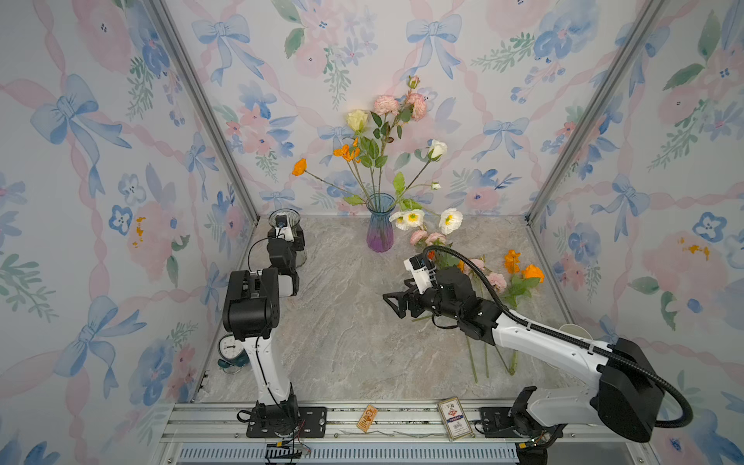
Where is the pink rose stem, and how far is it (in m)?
(388, 116), 0.914 m
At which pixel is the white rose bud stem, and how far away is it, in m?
(437, 149), 0.831 m
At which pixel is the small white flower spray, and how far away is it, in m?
(412, 214), 0.686 m
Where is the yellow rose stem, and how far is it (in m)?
(357, 121), 0.892 m
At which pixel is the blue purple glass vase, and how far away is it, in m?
(380, 235), 1.088 m
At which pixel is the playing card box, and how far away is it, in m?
(455, 421), 0.746 m
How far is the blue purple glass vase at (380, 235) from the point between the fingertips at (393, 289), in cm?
34.3
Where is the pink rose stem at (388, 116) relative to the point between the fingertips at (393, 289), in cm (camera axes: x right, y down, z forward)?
-0.8, -52.8, 12.8
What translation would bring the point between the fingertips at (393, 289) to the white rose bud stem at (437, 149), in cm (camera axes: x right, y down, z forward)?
12.7, -39.6, 4.5
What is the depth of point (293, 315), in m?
0.955
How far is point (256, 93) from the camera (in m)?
0.879
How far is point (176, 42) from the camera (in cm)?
74.6
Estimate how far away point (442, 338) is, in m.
0.906
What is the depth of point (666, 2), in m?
0.684
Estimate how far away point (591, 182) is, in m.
0.937
